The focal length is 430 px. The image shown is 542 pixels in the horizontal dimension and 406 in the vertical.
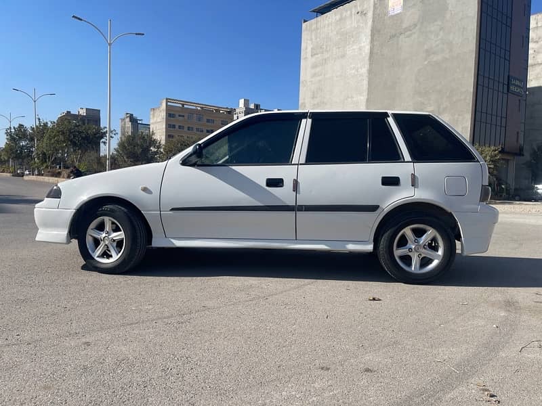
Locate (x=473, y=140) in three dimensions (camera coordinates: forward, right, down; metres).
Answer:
(44.62, 20.88, -6.45)

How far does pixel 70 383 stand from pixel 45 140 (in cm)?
4606

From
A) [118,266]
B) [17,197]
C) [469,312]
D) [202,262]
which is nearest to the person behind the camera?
[469,312]

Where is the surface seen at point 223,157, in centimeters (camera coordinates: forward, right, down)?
(494, -54, -52)

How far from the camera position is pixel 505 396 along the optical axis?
248cm

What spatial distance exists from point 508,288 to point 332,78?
56.6 m

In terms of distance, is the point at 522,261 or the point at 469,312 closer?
the point at 469,312

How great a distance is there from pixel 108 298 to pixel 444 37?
161 ft

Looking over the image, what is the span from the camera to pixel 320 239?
15.9ft

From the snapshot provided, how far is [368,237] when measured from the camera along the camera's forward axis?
4836mm

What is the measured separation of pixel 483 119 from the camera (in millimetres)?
45156

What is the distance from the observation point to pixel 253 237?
16.1ft

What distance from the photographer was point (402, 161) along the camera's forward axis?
188 inches

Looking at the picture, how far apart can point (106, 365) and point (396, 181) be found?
336 centimetres

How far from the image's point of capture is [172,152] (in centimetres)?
5234

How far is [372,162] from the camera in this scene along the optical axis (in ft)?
15.7

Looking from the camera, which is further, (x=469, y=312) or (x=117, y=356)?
(x=469, y=312)

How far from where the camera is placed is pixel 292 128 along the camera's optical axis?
16.4ft

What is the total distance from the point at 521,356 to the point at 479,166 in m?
2.31

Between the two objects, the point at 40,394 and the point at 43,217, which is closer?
the point at 40,394

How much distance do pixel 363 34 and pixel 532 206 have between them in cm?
3941

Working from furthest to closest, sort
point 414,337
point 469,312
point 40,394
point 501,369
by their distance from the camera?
point 469,312, point 414,337, point 501,369, point 40,394

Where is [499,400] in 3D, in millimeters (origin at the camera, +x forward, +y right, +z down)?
(2439, 1286, 1111)
